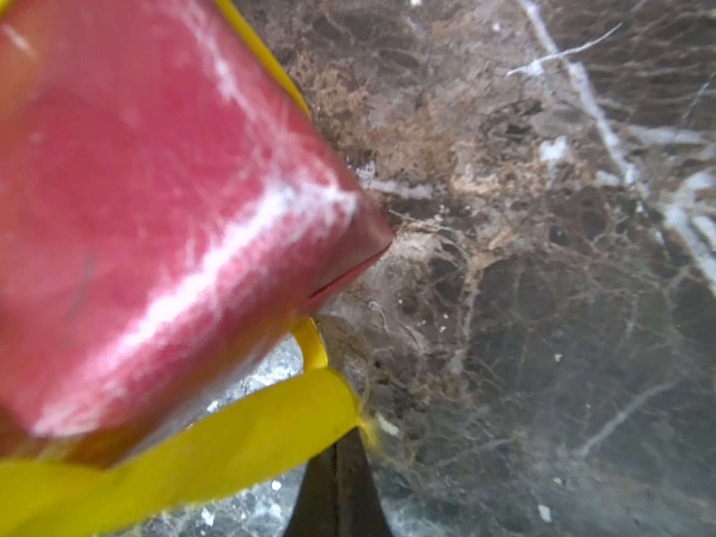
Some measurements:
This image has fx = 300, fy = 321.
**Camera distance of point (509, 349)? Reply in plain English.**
From the viewpoint of this photo, point (509, 349) is 10.7 centimeters away.

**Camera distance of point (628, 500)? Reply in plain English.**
From the viewpoint of this photo, point (628, 500) is 10.4 centimeters away.

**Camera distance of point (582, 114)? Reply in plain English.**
From the viewpoint of this photo, point (582, 114) is 10.3 centimeters away.

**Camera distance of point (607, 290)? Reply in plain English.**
From the viewpoint of this photo, point (607, 290) is 10.4 centimeters away.

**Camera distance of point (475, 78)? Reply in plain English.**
From the viewpoint of this photo, point (475, 78) is 10.6 centimeters away.

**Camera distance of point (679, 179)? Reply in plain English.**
From the viewpoint of this photo, point (679, 179) is 10.1 centimeters away.

